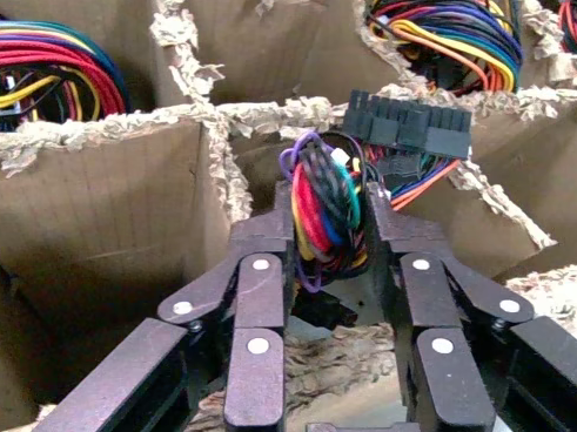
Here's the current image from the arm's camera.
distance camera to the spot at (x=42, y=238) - 8.5 inches
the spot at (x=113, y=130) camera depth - 6.9 inches
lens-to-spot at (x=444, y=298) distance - 3.8 inches
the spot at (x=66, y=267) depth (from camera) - 9.5 inches
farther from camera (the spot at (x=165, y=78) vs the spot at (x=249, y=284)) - the spot at (x=165, y=78)
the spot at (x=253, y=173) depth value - 8.1 inches
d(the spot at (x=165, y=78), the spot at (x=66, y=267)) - 4.0 inches
